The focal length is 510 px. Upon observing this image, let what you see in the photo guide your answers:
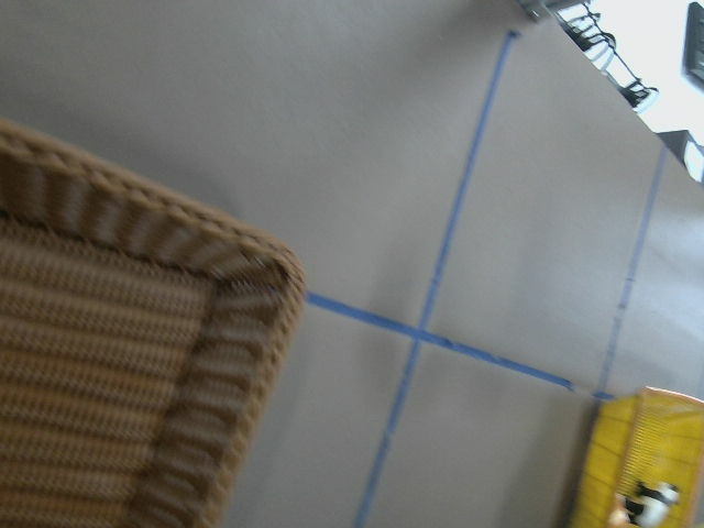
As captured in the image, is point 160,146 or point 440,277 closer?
point 160,146

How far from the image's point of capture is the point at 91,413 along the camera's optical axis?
32.3cm

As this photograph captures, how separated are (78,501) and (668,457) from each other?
0.91 meters

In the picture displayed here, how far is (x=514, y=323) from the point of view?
1.986 feet

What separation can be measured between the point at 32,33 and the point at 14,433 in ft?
0.77

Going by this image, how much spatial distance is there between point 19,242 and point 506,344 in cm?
49.2

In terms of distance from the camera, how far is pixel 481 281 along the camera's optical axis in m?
0.56

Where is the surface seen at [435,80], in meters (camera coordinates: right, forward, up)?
(0.080, 0.494, 0.180)

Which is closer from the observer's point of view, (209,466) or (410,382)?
(209,466)

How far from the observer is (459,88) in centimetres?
51.5

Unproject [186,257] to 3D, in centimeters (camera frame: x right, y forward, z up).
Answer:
(-11.0, 33.9, 0.6)

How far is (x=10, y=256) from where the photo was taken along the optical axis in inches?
11.47

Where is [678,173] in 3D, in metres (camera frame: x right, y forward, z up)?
(0.534, 0.837, 0.154)

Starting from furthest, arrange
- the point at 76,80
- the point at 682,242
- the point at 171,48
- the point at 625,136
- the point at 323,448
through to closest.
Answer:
the point at 682,242, the point at 625,136, the point at 323,448, the point at 171,48, the point at 76,80

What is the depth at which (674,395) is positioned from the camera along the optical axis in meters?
0.74

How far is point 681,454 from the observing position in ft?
2.79

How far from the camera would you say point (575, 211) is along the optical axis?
0.66 metres

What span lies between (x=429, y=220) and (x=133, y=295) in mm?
286

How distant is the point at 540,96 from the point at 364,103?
0.27 metres

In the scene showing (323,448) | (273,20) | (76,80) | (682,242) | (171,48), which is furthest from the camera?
(682,242)

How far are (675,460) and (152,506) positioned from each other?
86.7cm

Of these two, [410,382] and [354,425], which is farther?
[410,382]

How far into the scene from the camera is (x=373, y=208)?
0.46 metres
